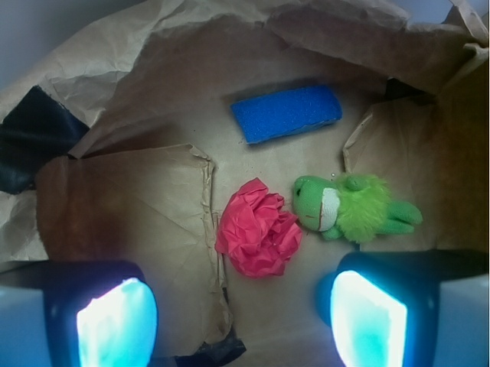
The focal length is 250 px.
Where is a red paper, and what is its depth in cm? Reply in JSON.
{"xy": [259, 236], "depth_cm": 13.6}
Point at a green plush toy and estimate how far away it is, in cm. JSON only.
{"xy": [353, 206], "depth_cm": 15.3}
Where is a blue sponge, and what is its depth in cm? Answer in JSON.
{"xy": [288, 112], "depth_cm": 16.5}
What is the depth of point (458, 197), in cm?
16.5
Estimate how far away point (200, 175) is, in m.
0.181
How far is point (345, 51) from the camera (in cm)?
13.0
